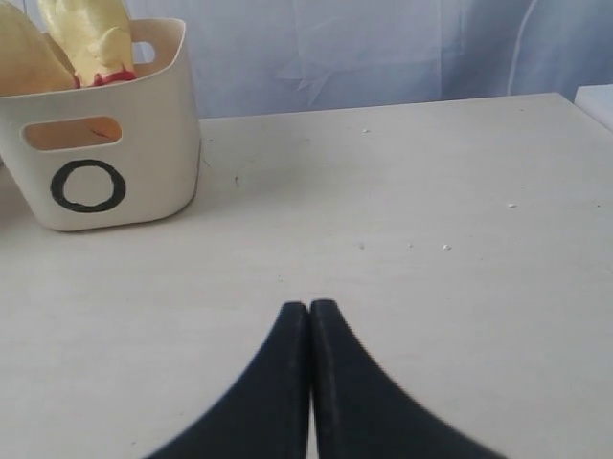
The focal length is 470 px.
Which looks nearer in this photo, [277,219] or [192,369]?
[192,369]

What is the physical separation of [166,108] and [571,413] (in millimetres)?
382

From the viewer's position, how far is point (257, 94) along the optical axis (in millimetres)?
772

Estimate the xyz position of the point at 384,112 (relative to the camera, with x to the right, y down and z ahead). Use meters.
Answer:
(0.113, -0.138, 0.673)

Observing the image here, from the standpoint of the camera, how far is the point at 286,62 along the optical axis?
74.5cm

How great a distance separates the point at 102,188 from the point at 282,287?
0.193 m

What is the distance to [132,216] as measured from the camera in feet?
1.535

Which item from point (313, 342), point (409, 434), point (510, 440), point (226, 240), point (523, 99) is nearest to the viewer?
point (409, 434)

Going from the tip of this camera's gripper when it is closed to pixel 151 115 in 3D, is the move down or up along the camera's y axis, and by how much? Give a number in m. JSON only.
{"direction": "up", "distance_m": 0.115}

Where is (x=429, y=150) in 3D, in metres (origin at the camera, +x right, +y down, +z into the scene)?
(0.152, -0.072, 0.577)

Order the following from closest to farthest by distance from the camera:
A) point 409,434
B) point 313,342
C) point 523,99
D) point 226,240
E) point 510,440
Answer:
point 409,434, point 313,342, point 510,440, point 226,240, point 523,99

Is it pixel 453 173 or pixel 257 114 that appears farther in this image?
pixel 257 114

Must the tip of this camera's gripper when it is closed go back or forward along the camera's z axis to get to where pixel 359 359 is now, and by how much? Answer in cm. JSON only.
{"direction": "back", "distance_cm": 3.2}

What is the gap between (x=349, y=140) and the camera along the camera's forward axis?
60.8 centimetres

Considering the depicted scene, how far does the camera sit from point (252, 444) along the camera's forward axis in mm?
63

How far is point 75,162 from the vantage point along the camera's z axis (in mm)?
417

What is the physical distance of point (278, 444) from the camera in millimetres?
62

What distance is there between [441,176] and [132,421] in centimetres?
38.4

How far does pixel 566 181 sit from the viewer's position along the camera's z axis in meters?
0.506

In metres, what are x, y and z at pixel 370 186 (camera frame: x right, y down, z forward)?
(0.071, -0.025, 0.516)

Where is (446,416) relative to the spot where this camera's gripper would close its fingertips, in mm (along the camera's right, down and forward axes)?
(87, 96, 178)

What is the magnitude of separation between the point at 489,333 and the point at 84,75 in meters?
0.458

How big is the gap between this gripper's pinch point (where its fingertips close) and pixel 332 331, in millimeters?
23

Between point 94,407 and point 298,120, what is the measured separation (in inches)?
17.74

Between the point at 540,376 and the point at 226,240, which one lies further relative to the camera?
the point at 226,240

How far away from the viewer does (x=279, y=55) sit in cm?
73.9

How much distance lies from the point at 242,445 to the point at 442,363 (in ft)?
0.971
